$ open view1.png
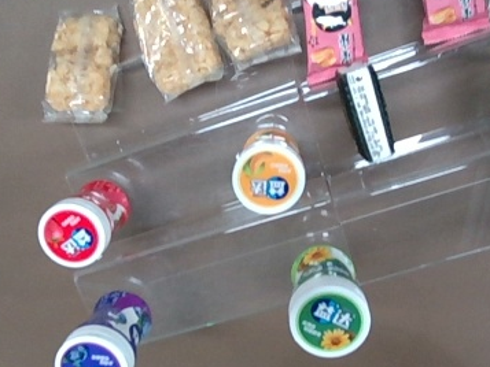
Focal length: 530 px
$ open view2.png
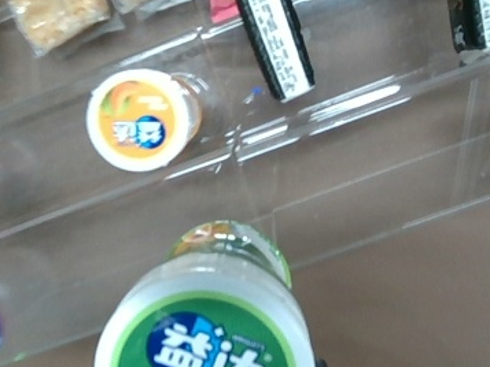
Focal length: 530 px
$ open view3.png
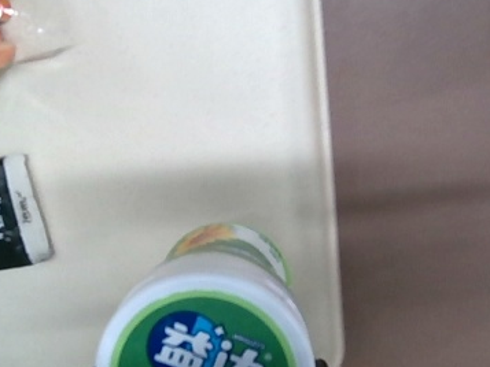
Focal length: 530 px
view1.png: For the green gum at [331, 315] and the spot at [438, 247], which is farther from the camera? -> The spot at [438, 247] is further away.
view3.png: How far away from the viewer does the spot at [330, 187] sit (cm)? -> It's roughly 26.2 centimeters from the lens.
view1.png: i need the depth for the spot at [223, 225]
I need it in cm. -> The camera is 56.5 centimeters from the spot at [223, 225].
